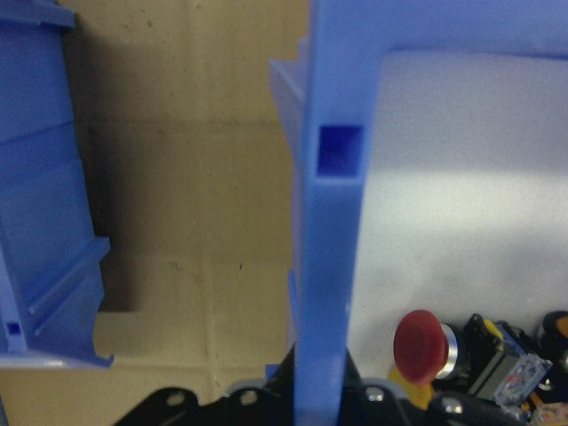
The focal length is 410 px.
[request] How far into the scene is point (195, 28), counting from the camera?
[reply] 32 centimetres
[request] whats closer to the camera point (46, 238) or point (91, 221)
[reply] point (46, 238)
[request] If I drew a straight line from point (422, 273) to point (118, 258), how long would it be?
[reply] 28 centimetres
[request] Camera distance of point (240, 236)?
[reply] 37 centimetres
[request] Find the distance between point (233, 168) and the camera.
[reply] 35 centimetres
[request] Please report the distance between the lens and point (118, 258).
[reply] 38 centimetres
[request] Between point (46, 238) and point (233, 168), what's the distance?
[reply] 15 centimetres
